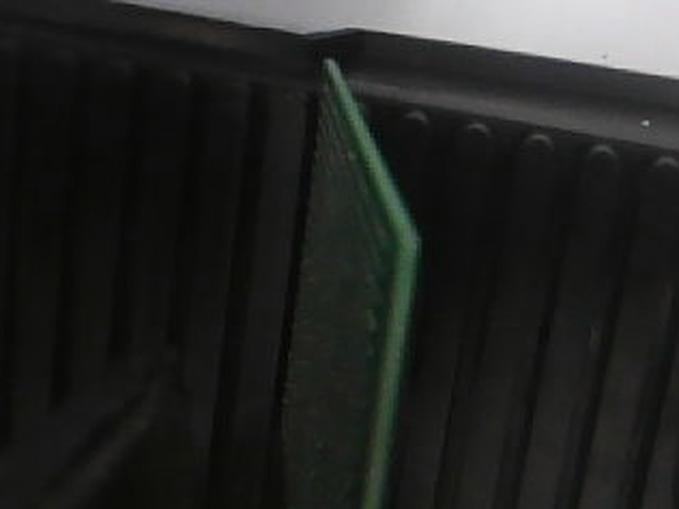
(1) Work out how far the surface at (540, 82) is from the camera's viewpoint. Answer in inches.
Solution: I'd estimate 7.3 in.
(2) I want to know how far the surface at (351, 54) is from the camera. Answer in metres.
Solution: 0.188 m, roughly.
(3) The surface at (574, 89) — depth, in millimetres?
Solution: It's roughly 185 mm from the lens.
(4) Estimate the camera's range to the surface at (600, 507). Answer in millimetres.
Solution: 168 mm.
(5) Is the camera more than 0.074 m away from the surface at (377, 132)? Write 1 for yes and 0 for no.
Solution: 1
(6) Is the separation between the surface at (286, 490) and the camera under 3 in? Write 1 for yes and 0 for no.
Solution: 0
